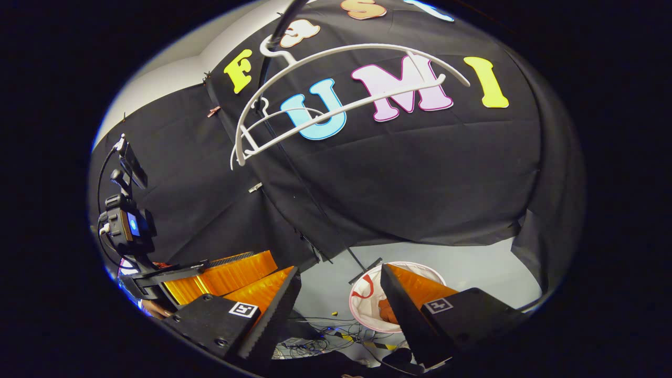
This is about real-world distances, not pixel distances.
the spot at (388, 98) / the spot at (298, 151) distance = 54 centimeters.
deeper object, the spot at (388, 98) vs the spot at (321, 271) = The spot at (321, 271).
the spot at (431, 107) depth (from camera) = 50 centimeters.
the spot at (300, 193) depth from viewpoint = 108 centimeters.
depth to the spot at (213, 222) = 82 centimeters.
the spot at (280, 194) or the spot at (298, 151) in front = The spot at (298, 151).
